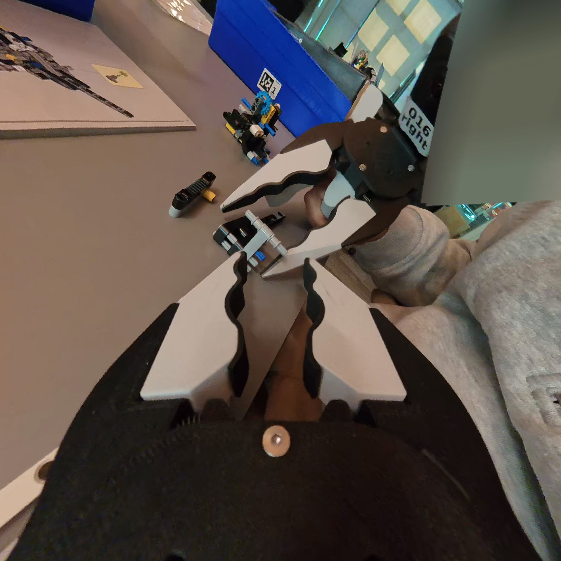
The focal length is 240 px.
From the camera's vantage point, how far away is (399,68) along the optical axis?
4988 millimetres

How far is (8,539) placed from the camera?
0.218ft

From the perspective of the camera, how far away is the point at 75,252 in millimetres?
116

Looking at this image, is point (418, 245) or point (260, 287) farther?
point (418, 245)

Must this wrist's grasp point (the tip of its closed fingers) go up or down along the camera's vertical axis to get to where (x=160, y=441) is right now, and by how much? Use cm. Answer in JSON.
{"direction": "down", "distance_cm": 4.9}

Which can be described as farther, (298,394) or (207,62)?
(207,62)

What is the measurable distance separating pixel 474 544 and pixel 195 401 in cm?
6.0

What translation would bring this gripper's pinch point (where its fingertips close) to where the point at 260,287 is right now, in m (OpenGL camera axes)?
(-0.016, -0.020, -0.030)

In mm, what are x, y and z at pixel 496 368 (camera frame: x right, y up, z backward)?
(131, -53, -142)

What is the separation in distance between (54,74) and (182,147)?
88mm

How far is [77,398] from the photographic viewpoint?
0.090 metres

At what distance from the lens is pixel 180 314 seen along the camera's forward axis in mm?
89

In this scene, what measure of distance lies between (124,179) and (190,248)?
6.3cm

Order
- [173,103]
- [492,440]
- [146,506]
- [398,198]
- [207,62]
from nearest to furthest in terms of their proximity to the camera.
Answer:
[146,506] < [492,440] < [398,198] < [173,103] < [207,62]

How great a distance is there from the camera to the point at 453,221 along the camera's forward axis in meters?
3.819

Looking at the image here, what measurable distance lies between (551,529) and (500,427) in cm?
4.1

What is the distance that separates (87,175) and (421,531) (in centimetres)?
20.4

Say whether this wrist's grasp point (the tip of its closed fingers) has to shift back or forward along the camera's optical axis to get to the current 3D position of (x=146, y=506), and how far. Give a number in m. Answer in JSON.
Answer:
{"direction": "back", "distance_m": 0.111}

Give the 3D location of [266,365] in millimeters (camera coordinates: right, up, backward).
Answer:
(-9, -54, -149)

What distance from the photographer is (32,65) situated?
15.7 cm

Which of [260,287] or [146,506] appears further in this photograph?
[260,287]

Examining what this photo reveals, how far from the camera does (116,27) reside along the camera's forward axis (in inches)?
10.16

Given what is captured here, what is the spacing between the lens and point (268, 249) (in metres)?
0.181

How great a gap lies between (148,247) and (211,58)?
44.2cm

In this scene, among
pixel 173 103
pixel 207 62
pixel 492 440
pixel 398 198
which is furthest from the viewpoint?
pixel 207 62

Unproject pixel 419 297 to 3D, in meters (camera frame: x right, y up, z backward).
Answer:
(0.170, -0.020, -0.288)

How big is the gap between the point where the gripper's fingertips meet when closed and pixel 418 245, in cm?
18.6
